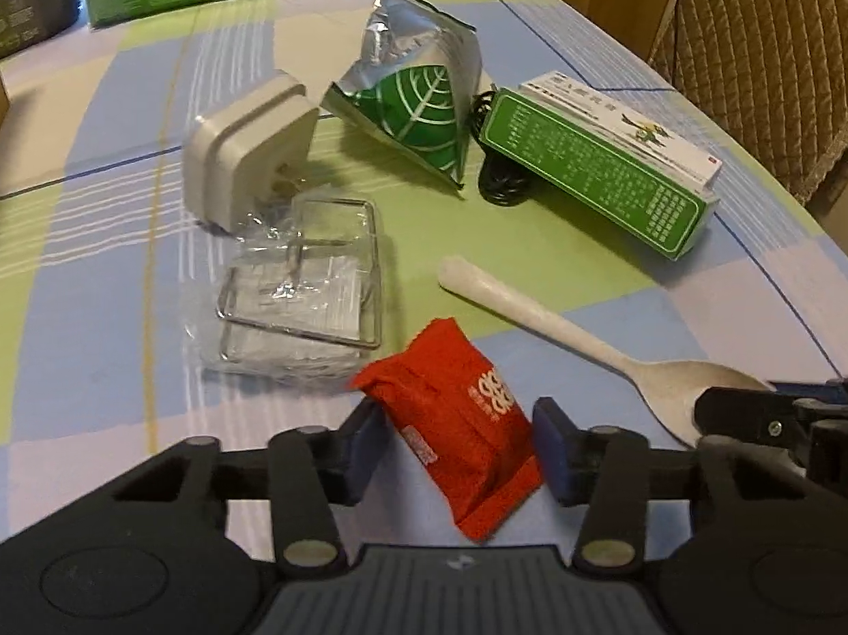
### wondering how long the red packet is
A: 61 millimeters
B: 38 millimeters
A

### Tell me the width of the red packet in the real world.
A: 61 millimeters
B: 19 millimeters
C: 34 millimeters
C

### depth from camera for the foil pouch
A: 248 millimeters
B: 482 millimeters
A

### Does the red packet or the white plug sit farther from the camera?
A: the red packet
B: the white plug
B

